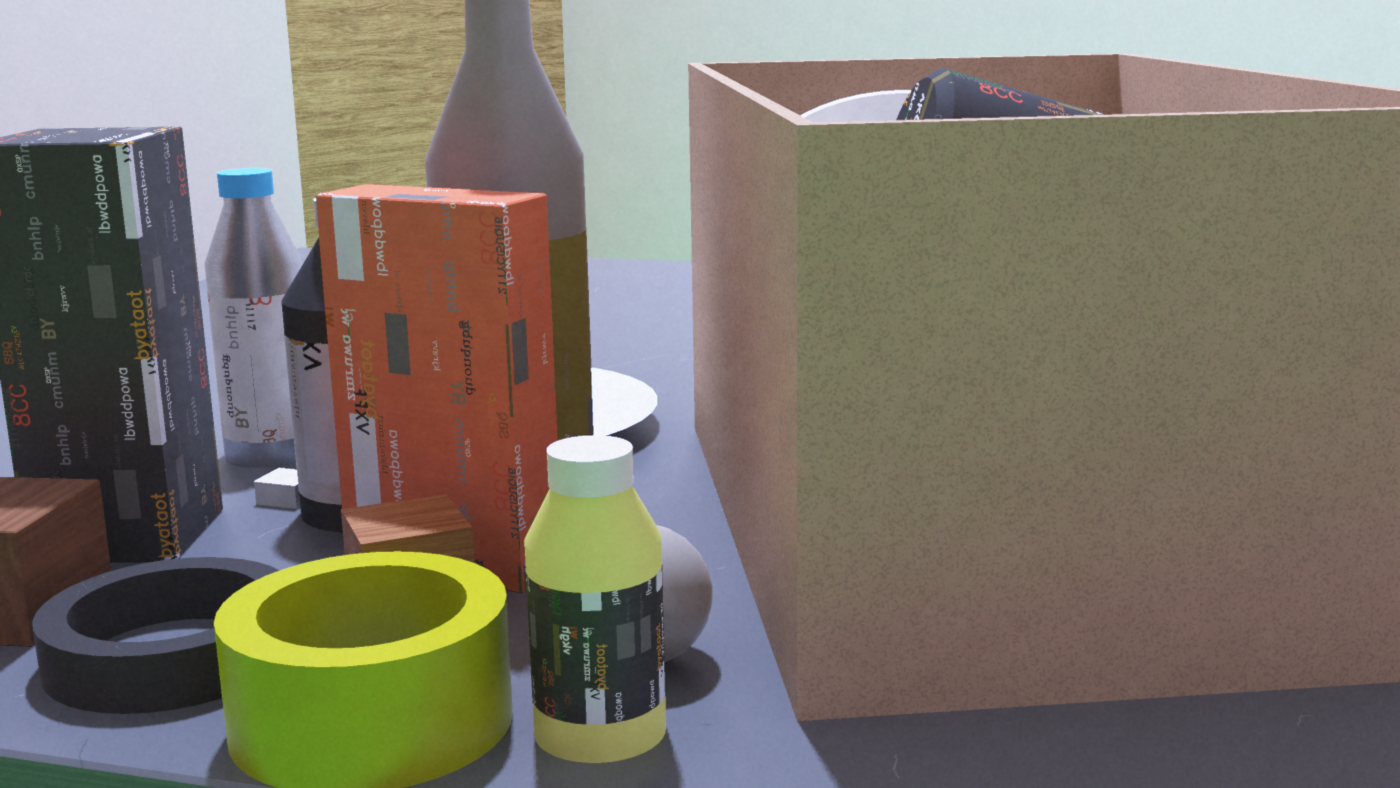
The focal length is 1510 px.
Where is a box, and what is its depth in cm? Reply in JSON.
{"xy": [443, 354], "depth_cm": 66.9}
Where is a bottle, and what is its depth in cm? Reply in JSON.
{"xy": [251, 320], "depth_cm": 84.6}
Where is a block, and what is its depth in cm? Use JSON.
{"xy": [278, 489], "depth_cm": 80.0}
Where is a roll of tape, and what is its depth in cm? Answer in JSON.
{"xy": [127, 609], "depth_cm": 65.0}
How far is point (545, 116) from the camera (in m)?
0.705
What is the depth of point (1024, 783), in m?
0.518
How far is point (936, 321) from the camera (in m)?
0.528
